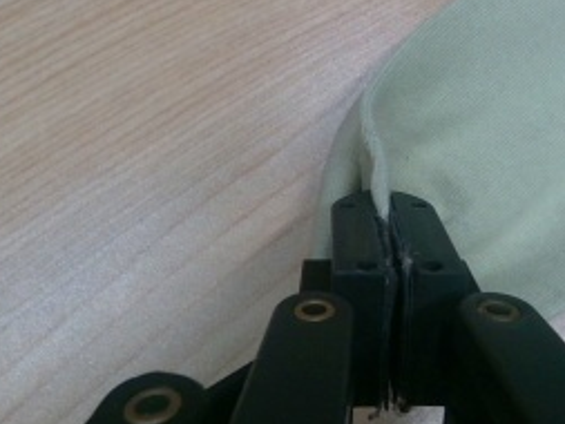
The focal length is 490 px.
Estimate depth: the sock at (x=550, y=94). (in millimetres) 106 mm
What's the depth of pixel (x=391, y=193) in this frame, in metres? 0.098 m
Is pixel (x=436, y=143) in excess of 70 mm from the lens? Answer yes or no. yes
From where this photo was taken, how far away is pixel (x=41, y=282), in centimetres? 11.5 cm
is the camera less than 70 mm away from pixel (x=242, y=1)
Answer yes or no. no
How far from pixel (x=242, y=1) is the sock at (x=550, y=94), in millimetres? 86 mm
